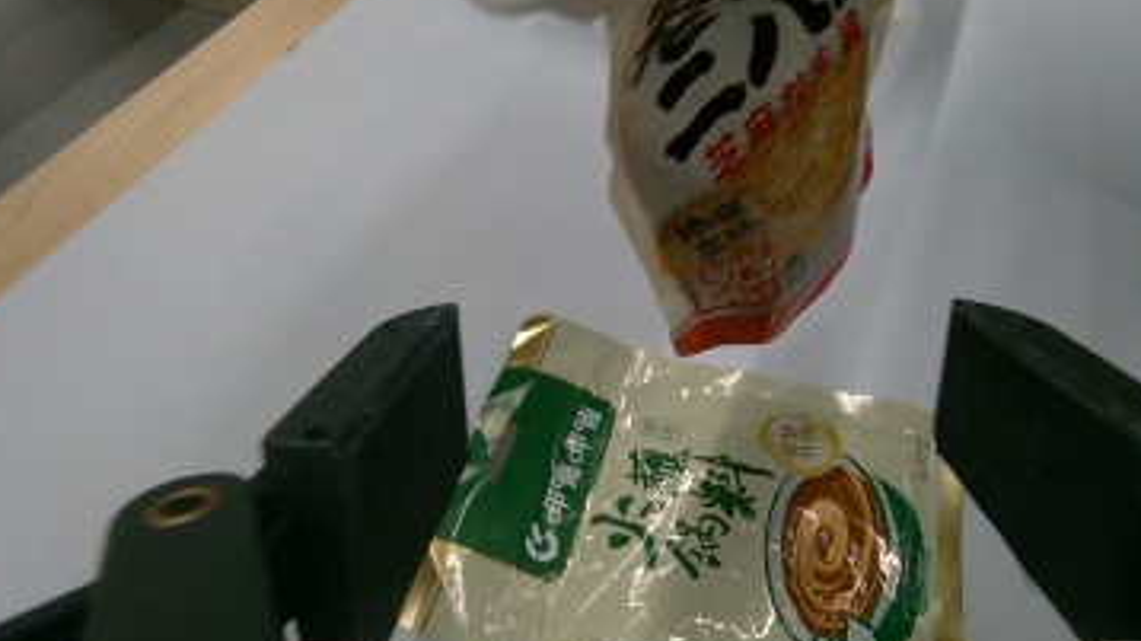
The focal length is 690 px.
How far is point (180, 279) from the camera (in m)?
0.317
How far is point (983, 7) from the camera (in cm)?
42.6
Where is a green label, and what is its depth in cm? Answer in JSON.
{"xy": [543, 425], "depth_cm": 26.0}
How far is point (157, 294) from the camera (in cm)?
31.2
